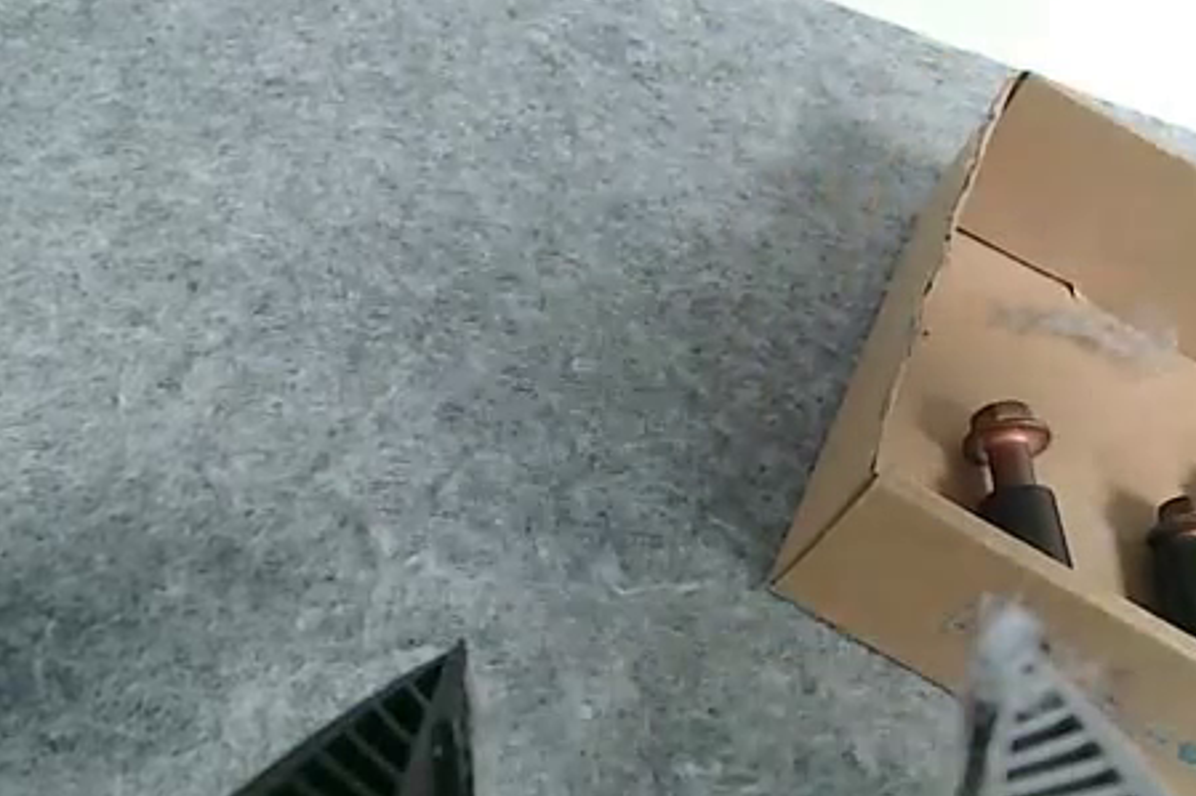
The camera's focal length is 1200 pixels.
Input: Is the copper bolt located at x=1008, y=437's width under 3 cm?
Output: yes
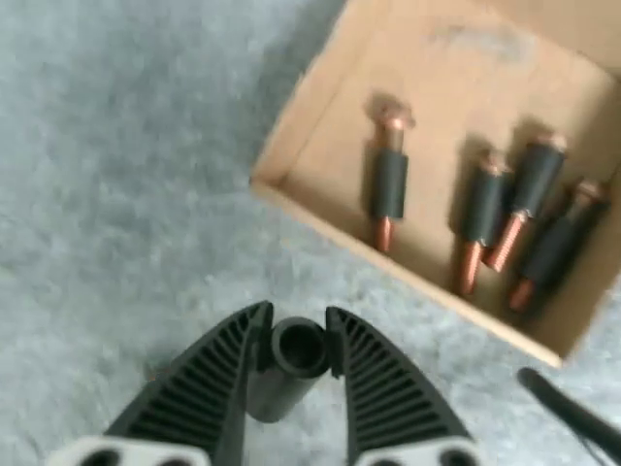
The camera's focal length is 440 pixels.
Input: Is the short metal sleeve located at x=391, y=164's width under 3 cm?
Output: yes
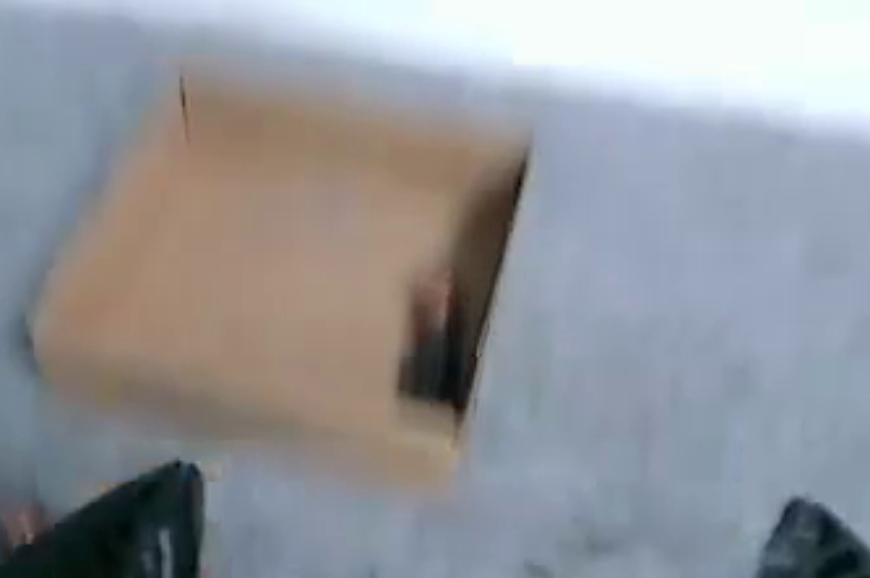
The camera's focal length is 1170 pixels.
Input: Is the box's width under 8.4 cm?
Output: no
